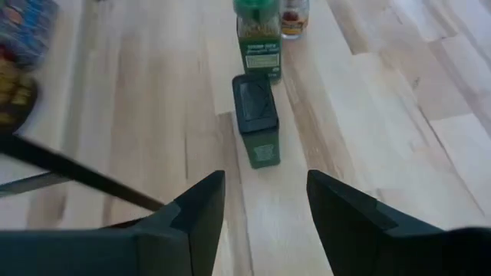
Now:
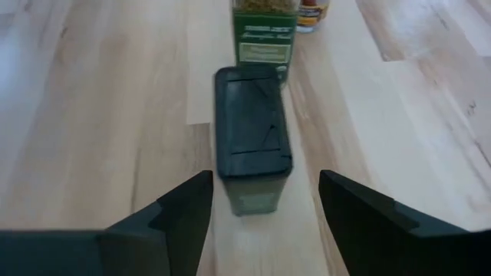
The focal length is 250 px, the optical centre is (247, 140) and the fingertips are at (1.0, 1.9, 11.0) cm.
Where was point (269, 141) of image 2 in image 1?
[266, 113]
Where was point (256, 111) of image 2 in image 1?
[257, 98]
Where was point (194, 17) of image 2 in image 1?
[209, 36]
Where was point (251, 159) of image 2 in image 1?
[256, 121]
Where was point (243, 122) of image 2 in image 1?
[250, 104]
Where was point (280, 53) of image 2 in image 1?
[273, 59]
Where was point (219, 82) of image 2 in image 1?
[234, 85]
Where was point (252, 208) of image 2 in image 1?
[262, 159]
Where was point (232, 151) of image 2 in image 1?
[246, 119]
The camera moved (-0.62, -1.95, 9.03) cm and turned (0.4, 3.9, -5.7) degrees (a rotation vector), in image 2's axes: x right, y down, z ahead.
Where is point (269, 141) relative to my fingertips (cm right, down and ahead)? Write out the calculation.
Match in image 1: (266, 113)
Lens distortion: small
Corrected for the turn = (266, 113) rotated by (-0.4, -3.9, 5.7) degrees = (251, 116)
Disparity in y = 116 - 141 = -25 px
Pixels from centre = 116 - 140 = -24 px
Depth = (focal length * move down - pixels from centre * move ahead) / disparity = (250 * (-1.95) - (-24) * 9.03) / (-25) = (-487.5 - (-216.72)) / (-25) = -270.78 / (-25) = 10.8 cm
Right of the camera = (x - centre x) * depth / focal length = (269 - 247) * 10.8 / 250 = 1.0 cm
Down from the camera = (y - centre y) * depth / focal length = (141 - 140) * 10.8 / 250 = 0.0 cm
Offset = (right, down, depth) - fingertips = (1.0, 0.0, 10.8) - (1.0, 1.9, 11.0) = (0.0, -1.9, -0.2) cm
Would closing now pinch that exact spot? maybe
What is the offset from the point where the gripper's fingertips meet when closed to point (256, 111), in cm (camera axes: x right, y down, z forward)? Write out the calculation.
Match in image 1: (257, 98)
Lens distortion: small
Corrected for the turn = (257, 98) rotated by (-0.4, -3.9, 5.7) degrees = (244, 100)
Disparity in x = 244 - 256 = -12 px
Pixels from centre = 244 - 247 = -3 px
Depth = (focal length * move right - pixels from centre * move ahead) / disparity = (250 * (-0.62) - (-3) * 9.03) / (-12) = (-155 - (-27.09)) / (-12) = -127.91 / (-12) = 10.7 cm
Right of the camera = (x - centre x) * depth / focal length = (256 - 247) * 10.7 / 250 = 0.4 cm
Down from the camera = (y - centre y) * depth / focal length = (111 - 140) * 10.7 / 250 = -1.2 cm
Offset = (right, down, depth) - fingertips = (0.4, -1.2, 10.7) - (1.0, 1.9, 11.0) = (-0.6, -3.1, -0.3) cm
Would closing now pinch that exact spot? no
